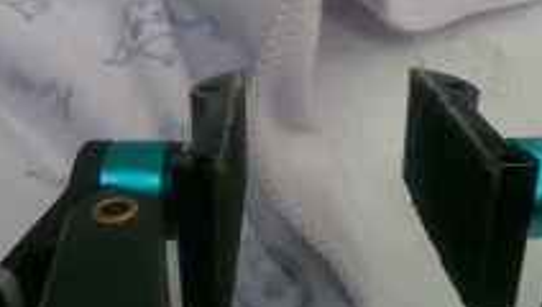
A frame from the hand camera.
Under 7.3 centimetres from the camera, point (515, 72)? no
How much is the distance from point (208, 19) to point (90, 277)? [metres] 0.115 metres
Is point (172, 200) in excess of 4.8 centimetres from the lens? yes
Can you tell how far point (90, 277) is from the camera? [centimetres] 6.1 centimetres
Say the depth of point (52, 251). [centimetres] 7.1 centimetres
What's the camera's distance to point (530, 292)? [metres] 0.130 metres
